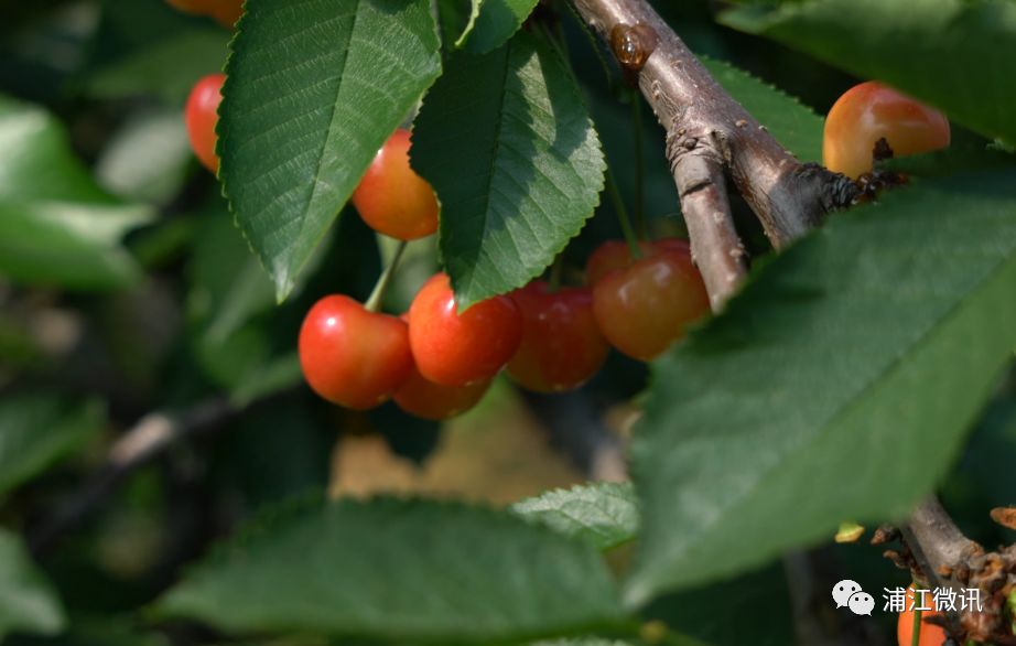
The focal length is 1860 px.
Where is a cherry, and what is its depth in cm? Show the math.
Pixel: (876, 125)
Opposite edges: (823, 137), (944, 117)
Span in pixels = sqrt((944 - 823)^2 + (137 - 117)^2) = 123 px
True span ≈ 2.2 cm
Depth = focal length * true span / span in pixels = 1860 * 2.2 / 123 = 33.3 cm
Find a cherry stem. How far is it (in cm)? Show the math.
Pixel: (638, 164)
Opposite edges: (636, 92), (642, 238)
Span in pixels = sqrt((642 - 636)^2 + (238 - 92)^2) = 146 px
True span ≈ 3.0 cm
Depth = focal length * true span / span in pixels = 1860 * 3.0 / 146 = 38.2 cm
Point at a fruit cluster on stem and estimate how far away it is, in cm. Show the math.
Pixel: (488, 327)
Opposite edges: (303, 324), (706, 304)
Span in pixels = sqrt((706 - 303)^2 + (324 - 304)^2) = 403 px
True span ≈ 8.0 cm
Depth = focal length * true span / span in pixels = 1860 * 8.0 / 403 = 36.9 cm
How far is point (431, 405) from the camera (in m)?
0.391
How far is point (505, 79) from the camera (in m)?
0.345
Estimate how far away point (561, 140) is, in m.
0.341
